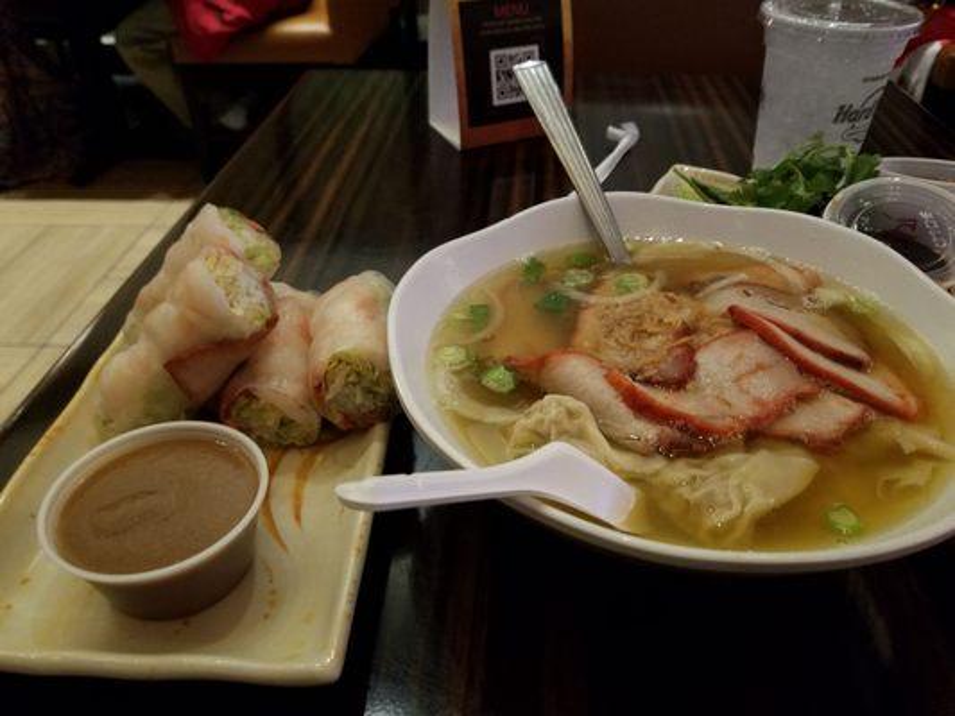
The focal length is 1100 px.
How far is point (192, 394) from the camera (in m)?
0.503
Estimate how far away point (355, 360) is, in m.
0.493
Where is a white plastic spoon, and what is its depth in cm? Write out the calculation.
Location: (504, 482)
Edge pixels: (335, 489), (629, 485)
Size in the image = √((629 - 335)² + (489 - 485)²) = 294 px
True size ≈ 10.5 cm
Depth = focal length · true size / size in the image = 1100 · 10.5 / 294 = 39.3 cm
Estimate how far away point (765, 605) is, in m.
0.415
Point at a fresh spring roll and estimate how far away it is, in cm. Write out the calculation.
Location: (187, 342)
Edge pixels: (104, 432), (255, 271)
Size in the image = √((255 - 104)² + (432 - 271)²) = 221 px
True size ≈ 9.9 cm
Depth = focal length · true size / size in the image = 1100 · 9.9 / 221 = 49.3 cm
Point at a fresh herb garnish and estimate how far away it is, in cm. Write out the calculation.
Location: (794, 179)
Edge pixels: (701, 197), (878, 161)
Size in the image = √((878 - 701)² + (197 - 161)²) = 181 px
True size ≈ 10.5 cm
Depth = focal length · true size / size in the image = 1100 · 10.5 / 181 = 63.8 cm
